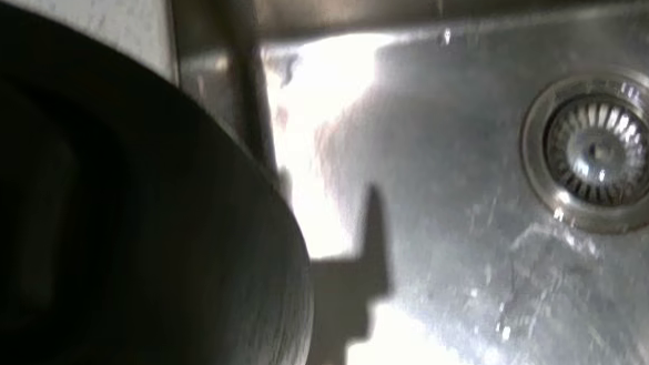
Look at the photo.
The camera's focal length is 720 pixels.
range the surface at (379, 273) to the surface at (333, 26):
0.175 metres
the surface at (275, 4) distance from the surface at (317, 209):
0.139 metres
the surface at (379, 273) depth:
0.490 metres
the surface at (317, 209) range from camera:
0.500 metres
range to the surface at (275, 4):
0.475 metres
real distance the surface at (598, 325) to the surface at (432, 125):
0.177 metres
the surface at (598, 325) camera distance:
0.480 metres
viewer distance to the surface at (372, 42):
0.525 metres
